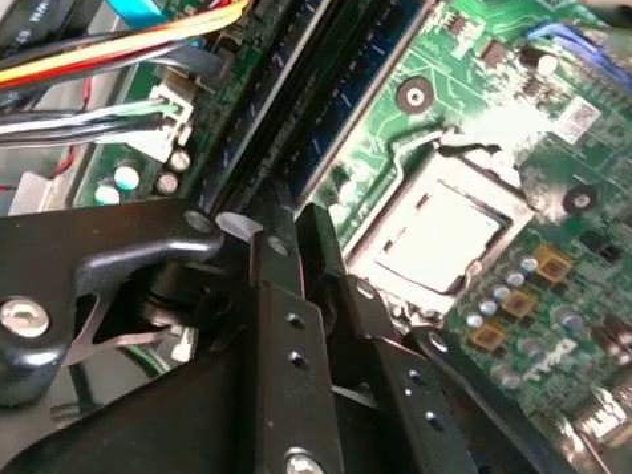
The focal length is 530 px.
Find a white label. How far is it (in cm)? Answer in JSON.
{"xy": [578, 116], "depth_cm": 16.9}
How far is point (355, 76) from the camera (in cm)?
14.9
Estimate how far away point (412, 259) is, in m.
0.19
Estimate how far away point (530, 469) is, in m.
0.09
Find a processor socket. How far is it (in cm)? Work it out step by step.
Location: (448, 225)
Edge pixels: (389, 292), (490, 174)
Span in pixels = sqrt((490 - 389)^2 + (292 - 174)^2) = 155 px
Physical span: about 5.4 cm
Depth = focal length * physical span / span in pixels = 530 * 5.4 / 155 = 18.5 cm
